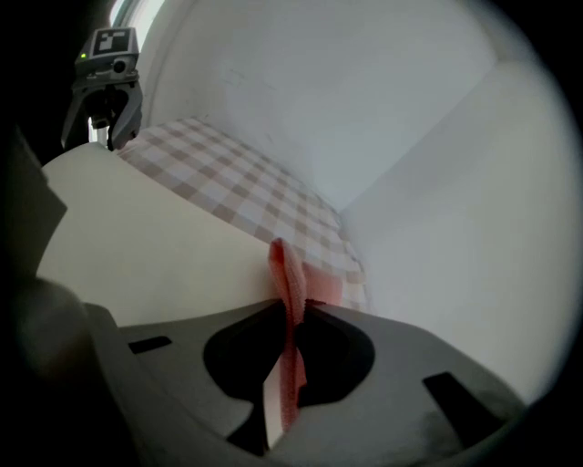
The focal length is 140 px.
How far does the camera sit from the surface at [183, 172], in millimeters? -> 197
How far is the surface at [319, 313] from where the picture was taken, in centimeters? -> 7.9
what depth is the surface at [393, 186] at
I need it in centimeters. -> 38.4
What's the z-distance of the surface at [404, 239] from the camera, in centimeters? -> 28.9
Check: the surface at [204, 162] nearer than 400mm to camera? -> Yes.
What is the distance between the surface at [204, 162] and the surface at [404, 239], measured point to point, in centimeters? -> 49.5
